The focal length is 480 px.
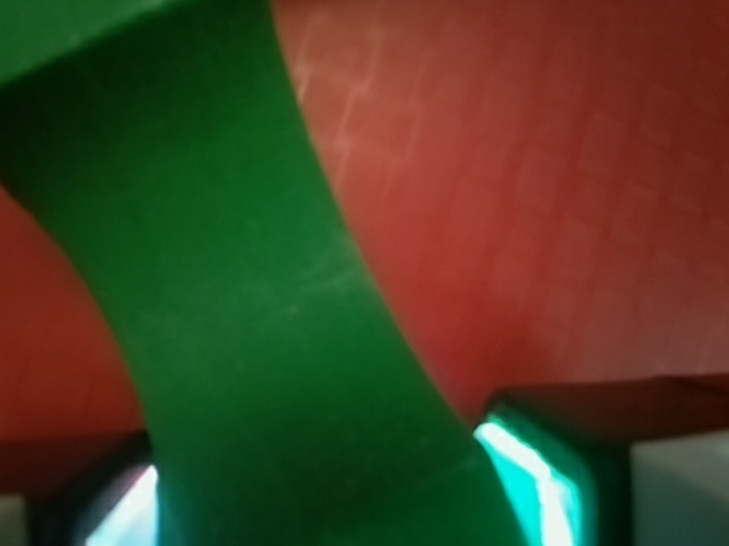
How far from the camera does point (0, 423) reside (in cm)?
7.3

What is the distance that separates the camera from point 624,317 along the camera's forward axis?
0.091m

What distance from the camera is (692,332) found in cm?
9.3

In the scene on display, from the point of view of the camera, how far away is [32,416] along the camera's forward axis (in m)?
0.073

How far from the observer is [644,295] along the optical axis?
0.301 feet

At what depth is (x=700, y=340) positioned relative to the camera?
9.3cm
